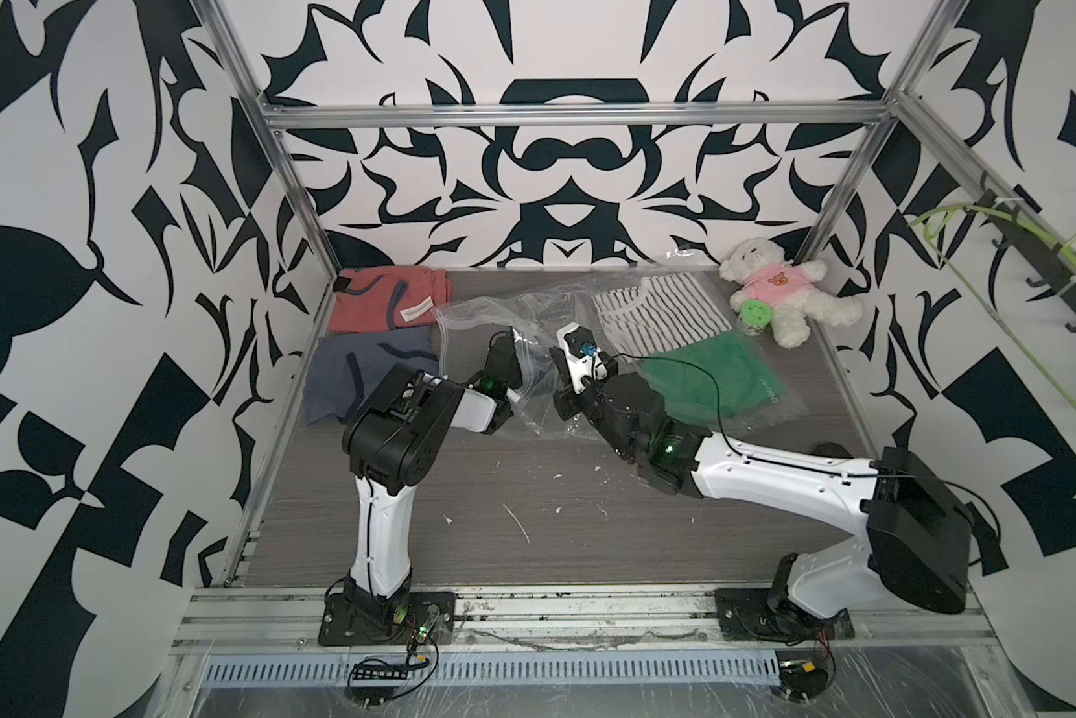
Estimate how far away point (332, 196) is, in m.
1.093
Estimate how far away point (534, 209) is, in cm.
112.4
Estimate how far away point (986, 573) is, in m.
0.756
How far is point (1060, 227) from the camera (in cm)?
65.3
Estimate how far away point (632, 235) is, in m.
1.189
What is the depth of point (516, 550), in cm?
82.0
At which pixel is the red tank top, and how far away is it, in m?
(365, 299), 1.128 m
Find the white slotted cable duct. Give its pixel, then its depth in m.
(691, 666), 0.719 m
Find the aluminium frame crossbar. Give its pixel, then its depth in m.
(866, 110), 0.937 m
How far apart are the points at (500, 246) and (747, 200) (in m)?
0.585
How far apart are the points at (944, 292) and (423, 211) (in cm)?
101.8
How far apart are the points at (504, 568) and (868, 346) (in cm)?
84.5
